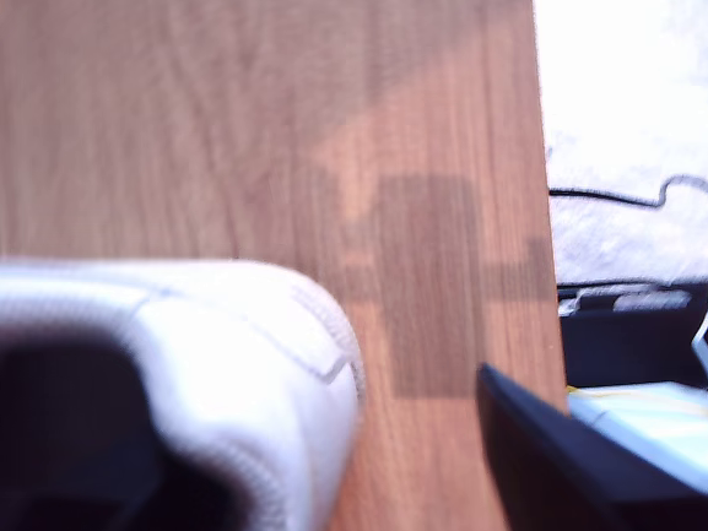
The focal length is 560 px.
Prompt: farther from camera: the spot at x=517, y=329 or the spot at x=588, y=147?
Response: the spot at x=588, y=147

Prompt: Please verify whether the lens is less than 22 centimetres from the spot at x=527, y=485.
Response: yes

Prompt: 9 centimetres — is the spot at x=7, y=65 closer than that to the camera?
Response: no

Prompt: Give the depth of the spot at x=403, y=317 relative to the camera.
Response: 18.1 centimetres

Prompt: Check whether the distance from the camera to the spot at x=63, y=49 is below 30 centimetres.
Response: yes

